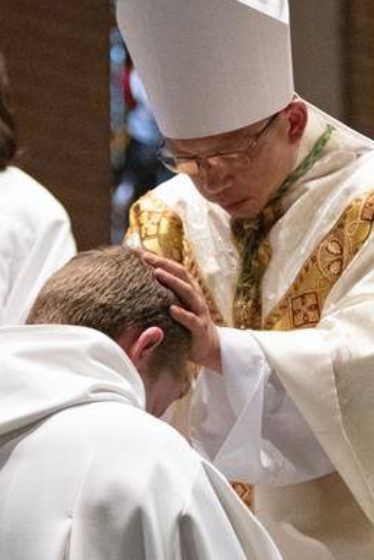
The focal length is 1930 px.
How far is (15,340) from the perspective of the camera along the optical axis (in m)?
2.64

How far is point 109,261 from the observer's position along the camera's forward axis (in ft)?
9.35

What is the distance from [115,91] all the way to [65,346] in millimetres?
5096

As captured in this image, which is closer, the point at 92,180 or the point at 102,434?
the point at 102,434

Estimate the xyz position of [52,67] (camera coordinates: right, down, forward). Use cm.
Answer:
(-49, -78, 705)

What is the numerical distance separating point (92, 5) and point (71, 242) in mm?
2456

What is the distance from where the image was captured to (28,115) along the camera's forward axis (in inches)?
272

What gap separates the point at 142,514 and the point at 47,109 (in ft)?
15.2

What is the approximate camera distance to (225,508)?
2638mm

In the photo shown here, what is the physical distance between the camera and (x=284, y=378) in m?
3.50

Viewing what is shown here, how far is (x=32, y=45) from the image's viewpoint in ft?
23.0

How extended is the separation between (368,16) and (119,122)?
3.63 ft

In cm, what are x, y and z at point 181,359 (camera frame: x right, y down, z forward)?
(-1, 12, 294)

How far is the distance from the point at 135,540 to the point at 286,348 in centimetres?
109

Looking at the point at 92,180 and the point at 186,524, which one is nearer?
the point at 186,524

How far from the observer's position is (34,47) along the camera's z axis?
7.00 metres

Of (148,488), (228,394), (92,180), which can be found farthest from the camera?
(92,180)

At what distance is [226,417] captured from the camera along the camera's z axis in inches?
143

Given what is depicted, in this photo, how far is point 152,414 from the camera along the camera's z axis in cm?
292

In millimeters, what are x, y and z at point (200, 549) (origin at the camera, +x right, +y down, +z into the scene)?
(18, 349, 2491)

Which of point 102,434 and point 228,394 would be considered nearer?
point 102,434

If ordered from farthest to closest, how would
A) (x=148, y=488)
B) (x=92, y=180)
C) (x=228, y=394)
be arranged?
1. (x=92, y=180)
2. (x=228, y=394)
3. (x=148, y=488)

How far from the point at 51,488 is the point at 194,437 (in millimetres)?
1189
